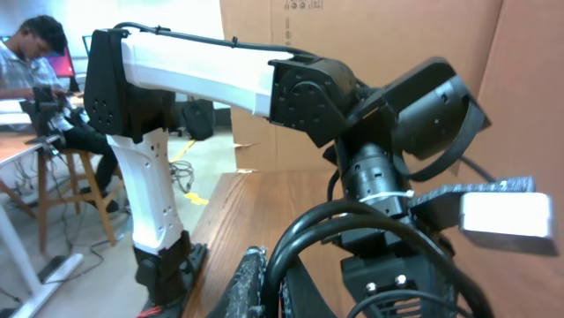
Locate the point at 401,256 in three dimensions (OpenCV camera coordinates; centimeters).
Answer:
(7.9, 6.4, 18.5)

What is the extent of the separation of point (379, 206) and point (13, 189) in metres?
3.62

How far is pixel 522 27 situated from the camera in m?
0.71

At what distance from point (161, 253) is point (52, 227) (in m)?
2.56

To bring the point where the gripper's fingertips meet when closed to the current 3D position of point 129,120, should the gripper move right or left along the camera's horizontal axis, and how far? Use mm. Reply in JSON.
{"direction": "left", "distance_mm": 181}

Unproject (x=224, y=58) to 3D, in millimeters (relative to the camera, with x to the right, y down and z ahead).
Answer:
(-53, -94, 273)

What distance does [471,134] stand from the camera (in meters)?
0.21

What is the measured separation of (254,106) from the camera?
0.881 ft

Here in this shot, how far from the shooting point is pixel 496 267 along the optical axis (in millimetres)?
601

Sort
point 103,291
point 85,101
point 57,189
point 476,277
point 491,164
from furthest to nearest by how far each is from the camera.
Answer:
point 57,189 → point 103,291 → point 491,164 → point 476,277 → point 85,101

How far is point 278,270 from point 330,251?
0.63 m

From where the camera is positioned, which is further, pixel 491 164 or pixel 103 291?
pixel 103 291

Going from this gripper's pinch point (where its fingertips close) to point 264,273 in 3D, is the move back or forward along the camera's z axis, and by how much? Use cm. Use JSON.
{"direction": "back", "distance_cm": 1.8}

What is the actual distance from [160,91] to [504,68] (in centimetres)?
87.0

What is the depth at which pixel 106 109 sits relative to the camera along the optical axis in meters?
0.34

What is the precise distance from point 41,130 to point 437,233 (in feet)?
6.64

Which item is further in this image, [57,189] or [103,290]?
[57,189]

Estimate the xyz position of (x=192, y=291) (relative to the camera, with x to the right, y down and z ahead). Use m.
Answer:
(-0.174, 0.267, 0.567)

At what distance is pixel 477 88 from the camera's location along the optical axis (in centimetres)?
90.9

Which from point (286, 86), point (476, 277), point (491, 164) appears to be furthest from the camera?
point (491, 164)

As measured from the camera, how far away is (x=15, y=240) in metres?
1.56

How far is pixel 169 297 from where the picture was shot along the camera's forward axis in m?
0.50

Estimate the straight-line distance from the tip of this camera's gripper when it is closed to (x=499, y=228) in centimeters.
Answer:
13.8

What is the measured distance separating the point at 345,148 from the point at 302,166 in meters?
0.78

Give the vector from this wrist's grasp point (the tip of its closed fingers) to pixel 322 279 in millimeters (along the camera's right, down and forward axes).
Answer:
(87, 216, 492)

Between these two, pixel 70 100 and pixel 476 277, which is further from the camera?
pixel 70 100

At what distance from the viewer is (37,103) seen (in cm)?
154.0
